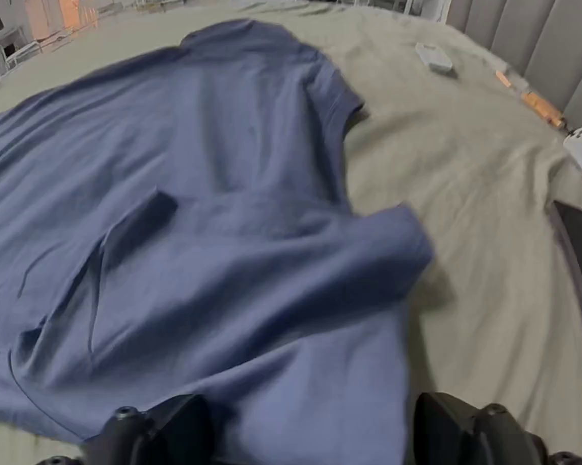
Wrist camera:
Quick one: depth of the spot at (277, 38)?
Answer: 14.4 inches
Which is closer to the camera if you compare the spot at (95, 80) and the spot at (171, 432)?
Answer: The spot at (171, 432)
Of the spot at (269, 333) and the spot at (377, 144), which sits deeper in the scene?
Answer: The spot at (377, 144)
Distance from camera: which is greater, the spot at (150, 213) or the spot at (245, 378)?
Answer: The spot at (150, 213)
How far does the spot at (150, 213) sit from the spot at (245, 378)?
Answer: 4.5 inches
